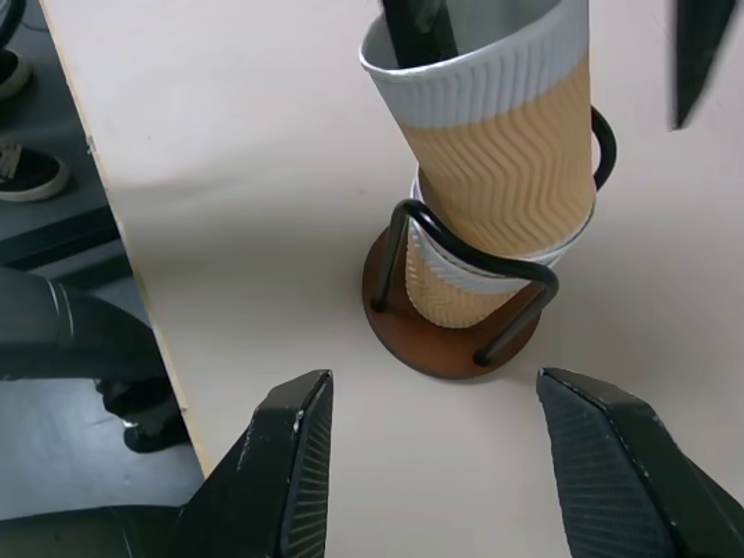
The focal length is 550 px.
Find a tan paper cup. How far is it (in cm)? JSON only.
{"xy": [493, 120], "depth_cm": 15.3}
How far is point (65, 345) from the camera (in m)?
0.487
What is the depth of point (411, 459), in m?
0.292
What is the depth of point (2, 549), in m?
0.401
